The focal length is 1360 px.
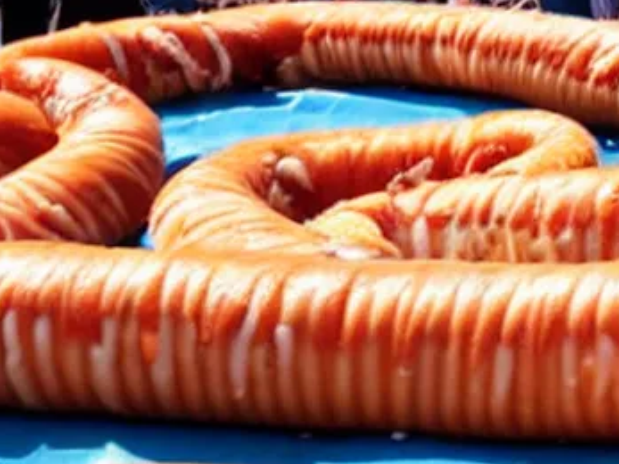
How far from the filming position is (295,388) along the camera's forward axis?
7.65 ft

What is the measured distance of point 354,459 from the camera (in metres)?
2.26

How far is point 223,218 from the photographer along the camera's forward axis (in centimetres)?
294

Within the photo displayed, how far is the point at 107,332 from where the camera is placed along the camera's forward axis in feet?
7.99

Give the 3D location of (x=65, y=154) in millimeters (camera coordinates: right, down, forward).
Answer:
(-596, -188, 3338)

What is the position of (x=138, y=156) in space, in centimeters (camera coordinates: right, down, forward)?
(-43, -19, 344)

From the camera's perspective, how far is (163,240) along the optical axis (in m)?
3.06

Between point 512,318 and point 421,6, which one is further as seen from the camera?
point 421,6

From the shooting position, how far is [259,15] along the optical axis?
15.8ft

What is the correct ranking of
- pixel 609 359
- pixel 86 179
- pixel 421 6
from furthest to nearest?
pixel 421 6, pixel 86 179, pixel 609 359

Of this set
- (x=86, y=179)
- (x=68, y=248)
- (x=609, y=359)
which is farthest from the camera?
(x=86, y=179)

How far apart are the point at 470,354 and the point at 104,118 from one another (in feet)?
5.58

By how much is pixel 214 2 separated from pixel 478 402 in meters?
3.92

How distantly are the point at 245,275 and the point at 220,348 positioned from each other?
0.14 m

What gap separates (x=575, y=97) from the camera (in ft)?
12.8

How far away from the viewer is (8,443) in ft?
8.12

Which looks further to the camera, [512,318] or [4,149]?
[4,149]

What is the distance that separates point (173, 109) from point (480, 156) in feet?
4.82

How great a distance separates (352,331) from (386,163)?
3.96ft

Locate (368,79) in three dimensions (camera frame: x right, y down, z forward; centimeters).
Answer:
(20, -51, 462)

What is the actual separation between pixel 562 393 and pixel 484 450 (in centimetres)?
17

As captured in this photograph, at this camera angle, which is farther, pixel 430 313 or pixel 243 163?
pixel 243 163

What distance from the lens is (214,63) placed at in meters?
4.61
